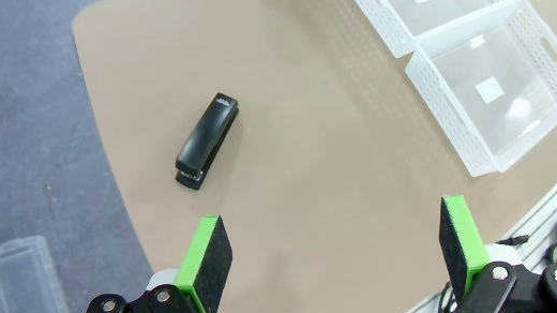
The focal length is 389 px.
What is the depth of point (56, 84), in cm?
142.1
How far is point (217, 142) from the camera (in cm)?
45.1
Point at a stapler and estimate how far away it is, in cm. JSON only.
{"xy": [207, 140], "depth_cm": 43.4}
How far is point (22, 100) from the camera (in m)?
1.36
